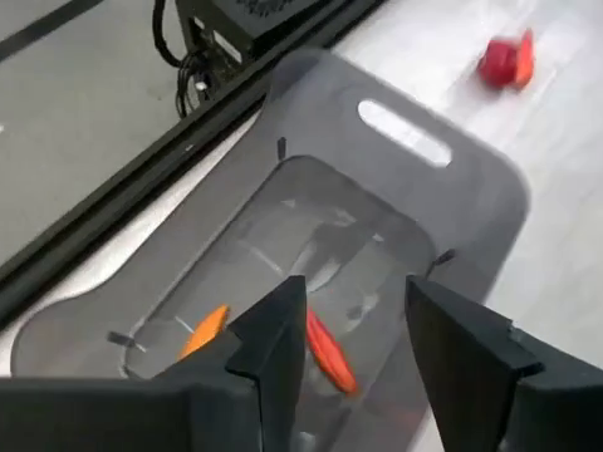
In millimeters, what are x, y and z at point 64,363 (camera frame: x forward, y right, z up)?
(159, -91, -53)

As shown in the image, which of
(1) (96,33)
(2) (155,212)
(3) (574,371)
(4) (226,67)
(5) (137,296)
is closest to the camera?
(3) (574,371)

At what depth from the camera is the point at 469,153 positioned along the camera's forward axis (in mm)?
197

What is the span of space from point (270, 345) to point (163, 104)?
139.3cm

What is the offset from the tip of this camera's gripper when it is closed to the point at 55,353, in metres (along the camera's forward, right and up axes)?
(0.042, -0.105, -0.027)

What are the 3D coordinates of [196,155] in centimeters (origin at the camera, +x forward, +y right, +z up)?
(25.6, -6.5, 4.4)

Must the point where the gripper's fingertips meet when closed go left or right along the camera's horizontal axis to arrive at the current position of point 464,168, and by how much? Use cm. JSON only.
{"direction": "right", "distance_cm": 6.8}

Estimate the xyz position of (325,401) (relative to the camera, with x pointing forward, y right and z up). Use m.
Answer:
(0.216, 0.013, -0.094)

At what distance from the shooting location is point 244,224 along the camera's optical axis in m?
0.249

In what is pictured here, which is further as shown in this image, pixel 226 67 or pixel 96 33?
pixel 96 33

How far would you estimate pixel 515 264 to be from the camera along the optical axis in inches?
10.09

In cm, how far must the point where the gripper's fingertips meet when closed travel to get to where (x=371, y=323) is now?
13.1

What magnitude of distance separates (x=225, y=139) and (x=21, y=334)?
16.1 centimetres

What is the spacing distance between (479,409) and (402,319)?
0.172 meters

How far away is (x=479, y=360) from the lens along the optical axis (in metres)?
0.067

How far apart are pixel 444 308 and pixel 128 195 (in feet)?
0.667

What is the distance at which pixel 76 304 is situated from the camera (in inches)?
6.34

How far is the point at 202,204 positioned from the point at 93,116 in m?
1.245

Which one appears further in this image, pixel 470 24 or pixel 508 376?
pixel 470 24

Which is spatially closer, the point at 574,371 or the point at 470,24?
the point at 574,371

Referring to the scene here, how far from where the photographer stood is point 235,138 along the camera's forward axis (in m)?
0.267

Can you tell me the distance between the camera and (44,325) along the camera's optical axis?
148 millimetres

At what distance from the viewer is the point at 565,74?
0.324 m

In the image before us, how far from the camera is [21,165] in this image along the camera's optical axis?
121.0cm

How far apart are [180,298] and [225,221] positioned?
0.051 m

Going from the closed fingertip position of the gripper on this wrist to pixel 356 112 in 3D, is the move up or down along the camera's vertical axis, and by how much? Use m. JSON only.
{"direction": "up", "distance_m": 0.082}

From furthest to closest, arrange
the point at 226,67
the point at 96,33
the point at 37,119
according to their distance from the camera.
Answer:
the point at 96,33 > the point at 37,119 > the point at 226,67
